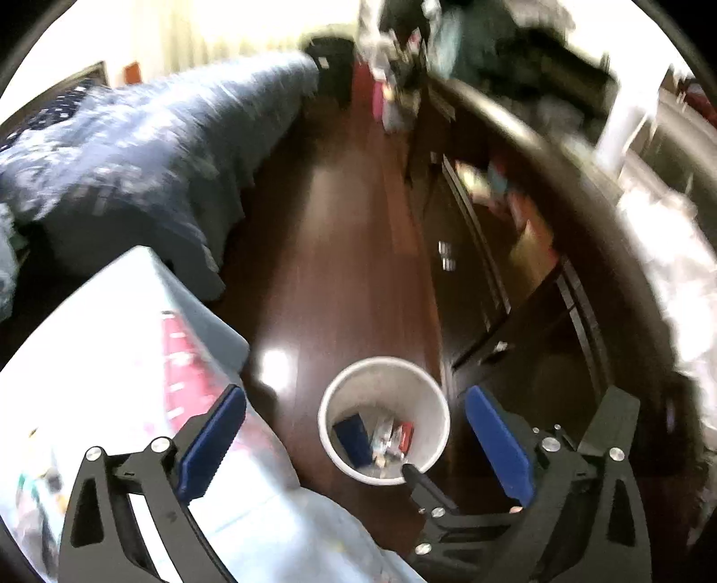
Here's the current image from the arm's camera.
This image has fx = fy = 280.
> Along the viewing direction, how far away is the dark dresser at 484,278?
roughly 54.4 centimeters
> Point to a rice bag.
not in this picture
